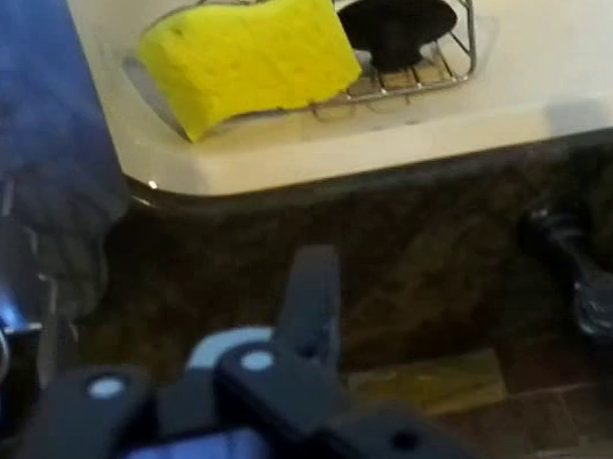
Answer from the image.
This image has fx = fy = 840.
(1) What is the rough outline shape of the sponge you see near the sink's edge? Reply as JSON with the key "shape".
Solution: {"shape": "rectangular"}
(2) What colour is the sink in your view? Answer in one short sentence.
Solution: The sink is white.
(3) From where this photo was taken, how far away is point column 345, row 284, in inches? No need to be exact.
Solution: 21 inches
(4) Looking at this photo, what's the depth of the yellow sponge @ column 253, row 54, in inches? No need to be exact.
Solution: 20 inches
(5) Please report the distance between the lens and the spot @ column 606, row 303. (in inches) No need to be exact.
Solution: 15 inches
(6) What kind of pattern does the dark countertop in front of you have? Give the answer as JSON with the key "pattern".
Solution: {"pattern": "mottled"}
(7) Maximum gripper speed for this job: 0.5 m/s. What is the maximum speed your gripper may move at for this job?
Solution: 0.5 m/s
